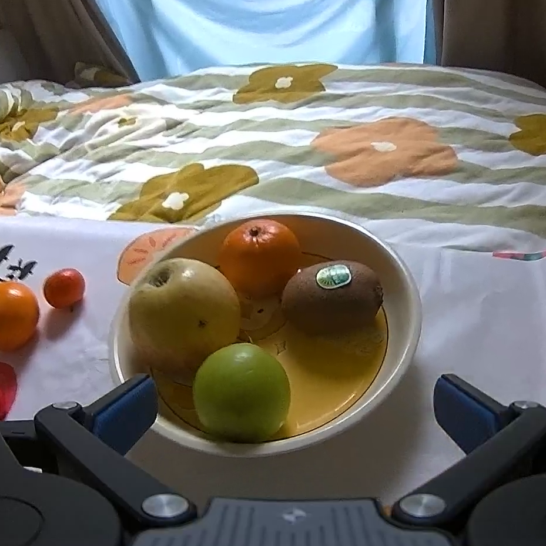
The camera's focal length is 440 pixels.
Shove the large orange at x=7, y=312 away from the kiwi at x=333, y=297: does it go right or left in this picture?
Left.
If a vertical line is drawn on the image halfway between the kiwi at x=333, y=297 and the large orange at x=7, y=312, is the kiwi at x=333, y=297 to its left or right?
Right.
